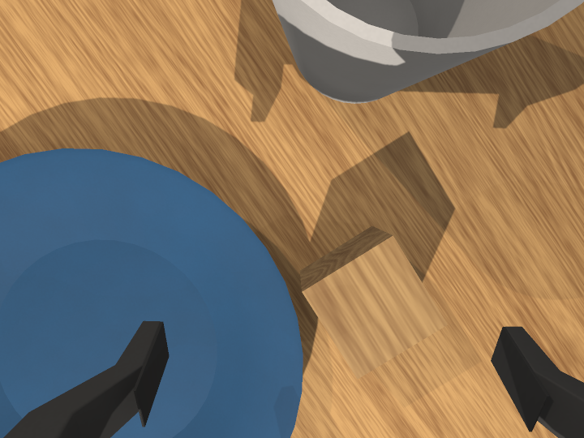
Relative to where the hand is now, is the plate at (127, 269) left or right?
Left.
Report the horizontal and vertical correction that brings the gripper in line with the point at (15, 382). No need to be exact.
Left by 15 cm, then down by 7 cm.
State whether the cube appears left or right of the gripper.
Right.
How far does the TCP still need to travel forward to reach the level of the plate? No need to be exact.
7 cm.
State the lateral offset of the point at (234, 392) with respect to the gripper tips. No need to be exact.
Left by 4 cm.
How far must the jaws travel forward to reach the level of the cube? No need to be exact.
3 cm.
